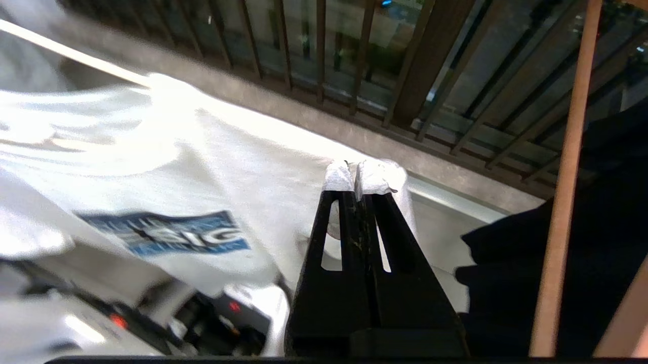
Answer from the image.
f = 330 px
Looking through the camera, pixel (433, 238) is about 1.316 metres away.
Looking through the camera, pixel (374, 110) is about 1.140 metres away.
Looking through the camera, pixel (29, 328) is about 0.402 metres away.
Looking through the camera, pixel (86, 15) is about 1.519 metres away.
